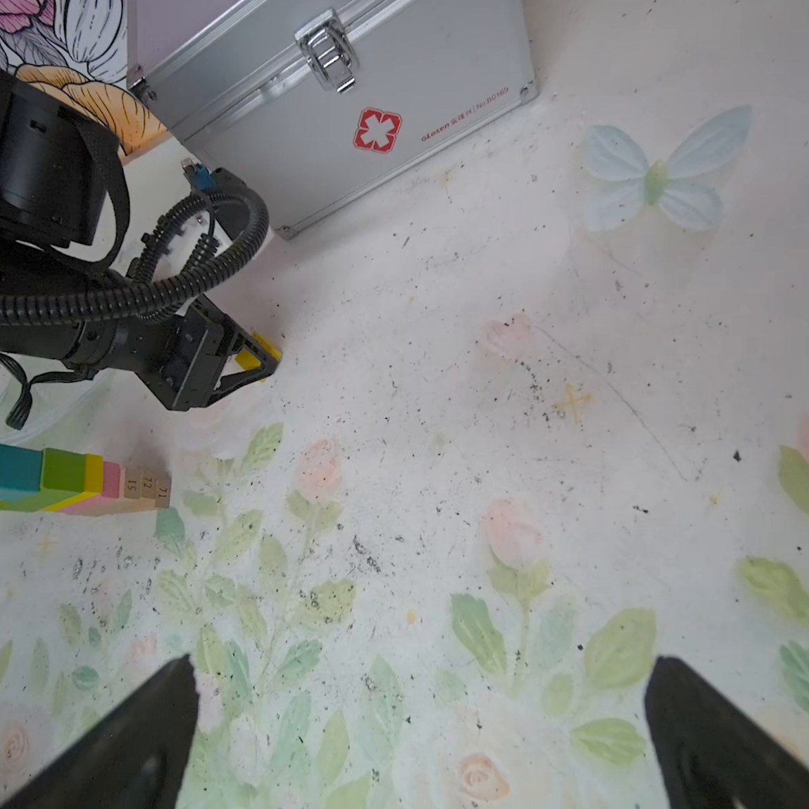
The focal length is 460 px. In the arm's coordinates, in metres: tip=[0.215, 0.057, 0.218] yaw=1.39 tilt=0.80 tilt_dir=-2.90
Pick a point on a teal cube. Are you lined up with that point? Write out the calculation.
Teal cube: at (3, 470)
Where the gripper would land if lowered vertically: (552, 589)
Gap right in the image ≈ -0.350 m
Gap up in the image ≈ 0.073 m
Image right, in the arm's axes = (cos(yaw), sin(yaw)) = (cos(1.39), sin(1.39)) = (0.180, 0.984)
Image up, in the arm's axes = (-sin(yaw), cos(yaw)) = (-0.984, 0.180)
Move = gap right · image right + gap up · image up = -0.350 · (0.180, 0.984) + 0.073 · (-0.984, 0.180) = (-0.135, -0.331) m
Goal = tip + move = (0.215, 0.057) + (-0.135, -0.331) = (0.080, -0.274) m
Length of the move = √((-0.135)² + (-0.331)²) = 0.357 m
Lined up (within 0.02 m)? 0.357 ≥ 0.02, so no
